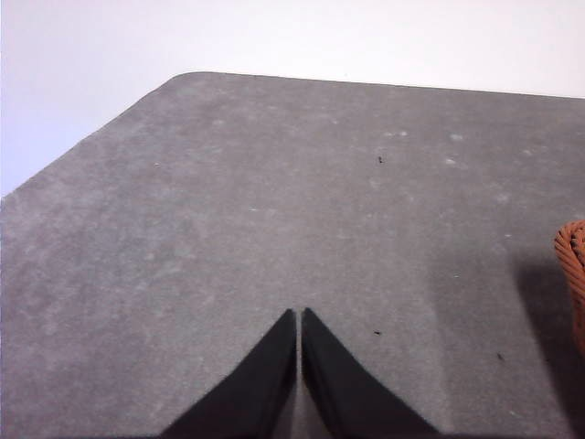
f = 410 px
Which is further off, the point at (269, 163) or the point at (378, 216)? The point at (269, 163).
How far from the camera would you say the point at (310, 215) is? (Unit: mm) 380 millimetres.
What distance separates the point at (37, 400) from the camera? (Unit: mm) 224 millimetres.
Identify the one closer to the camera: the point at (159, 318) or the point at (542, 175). The point at (159, 318).
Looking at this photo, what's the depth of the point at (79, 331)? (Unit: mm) 264 millimetres.
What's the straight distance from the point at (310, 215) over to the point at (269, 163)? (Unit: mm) 109 millimetres.
